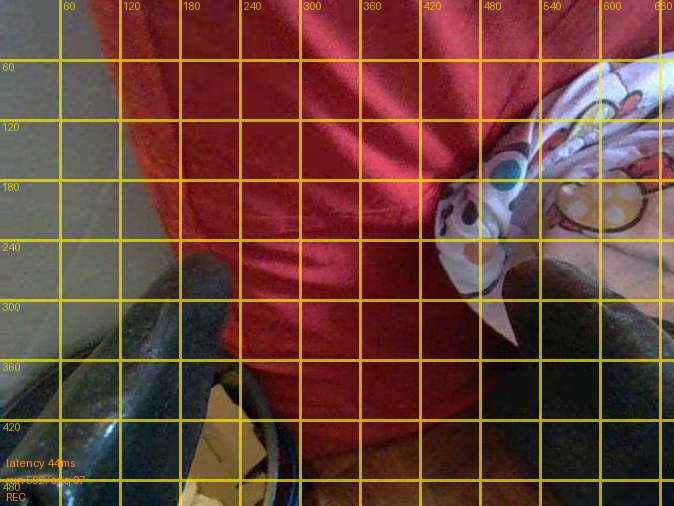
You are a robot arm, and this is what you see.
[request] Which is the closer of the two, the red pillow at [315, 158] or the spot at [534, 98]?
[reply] red pillow at [315, 158]
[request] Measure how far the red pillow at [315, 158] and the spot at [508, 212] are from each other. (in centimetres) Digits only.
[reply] 18.5
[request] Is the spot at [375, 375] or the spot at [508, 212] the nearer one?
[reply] spot at [508, 212]
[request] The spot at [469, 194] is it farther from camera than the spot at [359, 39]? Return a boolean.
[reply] true
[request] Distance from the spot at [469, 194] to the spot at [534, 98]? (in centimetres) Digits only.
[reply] 10.4
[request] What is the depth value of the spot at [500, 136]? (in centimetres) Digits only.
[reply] 37.3
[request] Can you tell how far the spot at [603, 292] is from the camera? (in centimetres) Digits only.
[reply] 7.6
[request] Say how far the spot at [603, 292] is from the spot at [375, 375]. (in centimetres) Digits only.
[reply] 45.1
